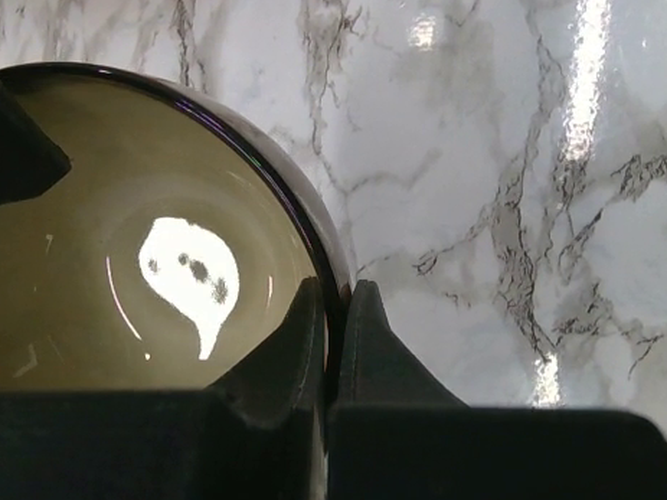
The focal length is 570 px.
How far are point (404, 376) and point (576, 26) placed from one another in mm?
211

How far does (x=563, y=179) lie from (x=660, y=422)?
104 mm

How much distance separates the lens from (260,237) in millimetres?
176

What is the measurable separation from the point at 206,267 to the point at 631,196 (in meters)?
0.168

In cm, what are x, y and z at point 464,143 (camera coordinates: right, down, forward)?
(6.2, -5.0, 26.0)

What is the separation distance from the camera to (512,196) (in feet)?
0.811

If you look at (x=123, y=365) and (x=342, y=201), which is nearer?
(x=123, y=365)

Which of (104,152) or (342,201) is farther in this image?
(342,201)

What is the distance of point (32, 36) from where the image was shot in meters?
0.472

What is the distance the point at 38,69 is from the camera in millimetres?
126

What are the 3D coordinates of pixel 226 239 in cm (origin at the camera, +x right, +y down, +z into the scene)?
(-3.4, -0.3, 18.3)

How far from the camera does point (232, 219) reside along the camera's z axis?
0.178 m

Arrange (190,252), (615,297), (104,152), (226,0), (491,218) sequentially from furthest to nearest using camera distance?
(226,0) > (491,218) > (615,297) > (190,252) > (104,152)

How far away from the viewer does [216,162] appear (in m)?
0.164

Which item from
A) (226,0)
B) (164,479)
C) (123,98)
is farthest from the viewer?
(226,0)

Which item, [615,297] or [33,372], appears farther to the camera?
[615,297]

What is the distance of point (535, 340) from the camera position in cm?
24.0

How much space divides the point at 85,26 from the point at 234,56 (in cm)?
16.2

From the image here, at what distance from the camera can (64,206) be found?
0.177 metres

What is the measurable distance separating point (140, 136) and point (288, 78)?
17.5 centimetres

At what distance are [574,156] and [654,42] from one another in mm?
55

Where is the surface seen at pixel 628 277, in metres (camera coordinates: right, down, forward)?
(0.119, 0.011, 0.220)

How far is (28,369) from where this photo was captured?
0.600 feet
